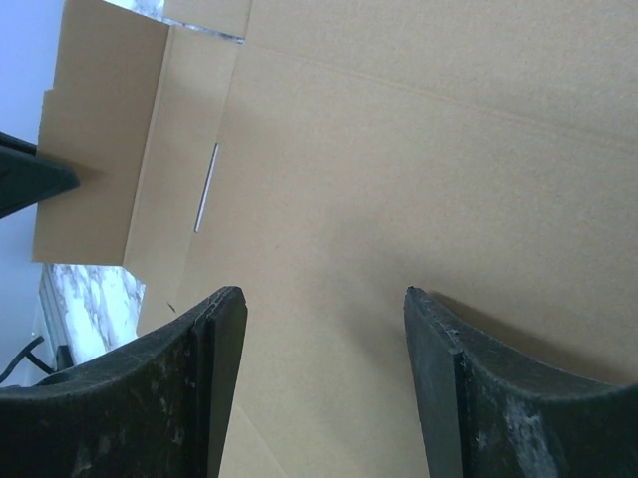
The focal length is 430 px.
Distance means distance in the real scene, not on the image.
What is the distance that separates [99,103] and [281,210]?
173 mm

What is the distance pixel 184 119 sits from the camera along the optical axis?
0.303 meters

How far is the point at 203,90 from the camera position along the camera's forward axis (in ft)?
0.944

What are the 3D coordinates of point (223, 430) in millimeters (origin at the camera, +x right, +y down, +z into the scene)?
(-27, 54, 122)

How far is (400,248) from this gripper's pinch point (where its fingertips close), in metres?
0.035

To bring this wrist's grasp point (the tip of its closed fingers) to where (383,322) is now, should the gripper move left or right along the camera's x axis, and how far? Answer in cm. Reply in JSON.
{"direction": "right", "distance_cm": 2.3}

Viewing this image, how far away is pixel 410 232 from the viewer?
0.158 m

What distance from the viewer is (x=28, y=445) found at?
52 millimetres

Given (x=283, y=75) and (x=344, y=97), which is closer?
(x=344, y=97)

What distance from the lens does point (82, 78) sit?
0.289 meters

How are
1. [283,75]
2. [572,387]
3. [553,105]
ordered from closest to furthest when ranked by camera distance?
[572,387], [553,105], [283,75]

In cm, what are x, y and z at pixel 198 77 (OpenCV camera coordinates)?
(-8.0, -10.8, 29.2)

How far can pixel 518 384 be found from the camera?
0.210 ft

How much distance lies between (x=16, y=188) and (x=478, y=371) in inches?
11.56

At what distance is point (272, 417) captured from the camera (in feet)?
0.714

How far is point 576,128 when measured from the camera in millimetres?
116

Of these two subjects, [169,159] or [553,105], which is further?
[169,159]

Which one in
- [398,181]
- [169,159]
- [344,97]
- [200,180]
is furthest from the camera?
[169,159]

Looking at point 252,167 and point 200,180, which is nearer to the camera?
point 252,167

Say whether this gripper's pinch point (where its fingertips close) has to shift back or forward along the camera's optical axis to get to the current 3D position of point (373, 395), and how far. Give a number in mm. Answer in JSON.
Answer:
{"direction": "forward", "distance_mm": 19}

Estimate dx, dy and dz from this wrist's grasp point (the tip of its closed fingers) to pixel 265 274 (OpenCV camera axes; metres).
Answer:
(-0.029, -0.001, 0.078)

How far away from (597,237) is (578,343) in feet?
0.095

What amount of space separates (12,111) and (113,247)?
363 mm

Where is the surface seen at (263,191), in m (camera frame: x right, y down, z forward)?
(-0.029, -0.025, 0.232)

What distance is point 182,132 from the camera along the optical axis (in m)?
0.304

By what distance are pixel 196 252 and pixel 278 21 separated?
0.150m

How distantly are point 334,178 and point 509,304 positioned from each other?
9.3 centimetres
